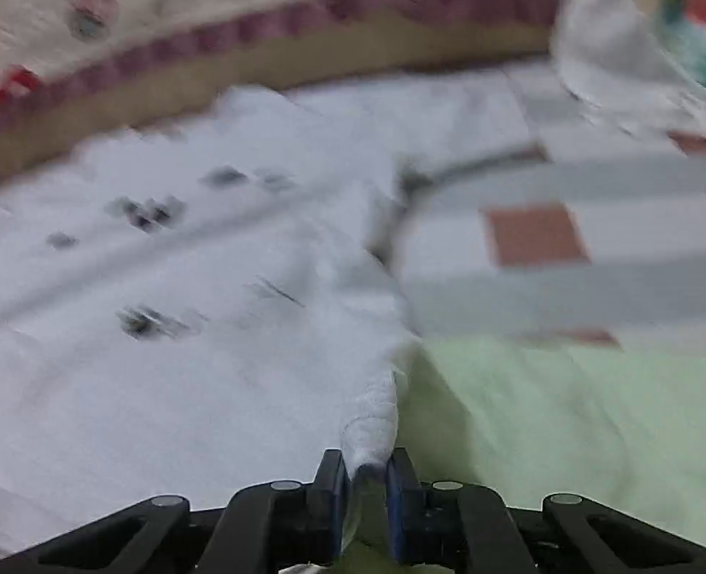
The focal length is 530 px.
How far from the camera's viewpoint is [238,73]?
0.642m

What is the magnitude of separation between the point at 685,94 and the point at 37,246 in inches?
28.44

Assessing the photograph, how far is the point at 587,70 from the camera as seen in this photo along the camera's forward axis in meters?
0.511

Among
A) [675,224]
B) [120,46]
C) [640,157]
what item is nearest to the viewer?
[675,224]

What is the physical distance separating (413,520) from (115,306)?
38.6 cm

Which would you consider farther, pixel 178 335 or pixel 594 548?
pixel 178 335

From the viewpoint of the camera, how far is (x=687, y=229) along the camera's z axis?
35.6cm

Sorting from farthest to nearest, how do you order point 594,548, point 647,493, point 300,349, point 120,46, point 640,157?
point 120,46 > point 640,157 > point 300,349 > point 647,493 > point 594,548

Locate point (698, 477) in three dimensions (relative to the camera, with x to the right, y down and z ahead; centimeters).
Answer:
(14.9, 7.9, 18.8)

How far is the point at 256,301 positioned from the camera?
1.158 feet

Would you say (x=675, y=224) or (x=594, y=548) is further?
(x=675, y=224)

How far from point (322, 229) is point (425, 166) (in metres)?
0.121

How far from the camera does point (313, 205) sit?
44.5 centimetres

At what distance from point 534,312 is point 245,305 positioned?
0.613 ft

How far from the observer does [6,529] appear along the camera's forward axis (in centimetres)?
22.9

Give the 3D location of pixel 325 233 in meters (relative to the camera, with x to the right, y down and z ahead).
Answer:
(-0.021, -0.040, 0.409)

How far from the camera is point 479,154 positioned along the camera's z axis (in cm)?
46.9

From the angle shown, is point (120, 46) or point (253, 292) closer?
point (253, 292)

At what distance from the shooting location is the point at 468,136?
49.3 cm

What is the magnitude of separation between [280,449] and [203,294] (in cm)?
17.7

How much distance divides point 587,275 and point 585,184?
106 mm

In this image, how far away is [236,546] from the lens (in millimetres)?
71

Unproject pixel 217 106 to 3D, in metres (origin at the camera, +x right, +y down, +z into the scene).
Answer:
(-0.174, -0.235, 0.660)
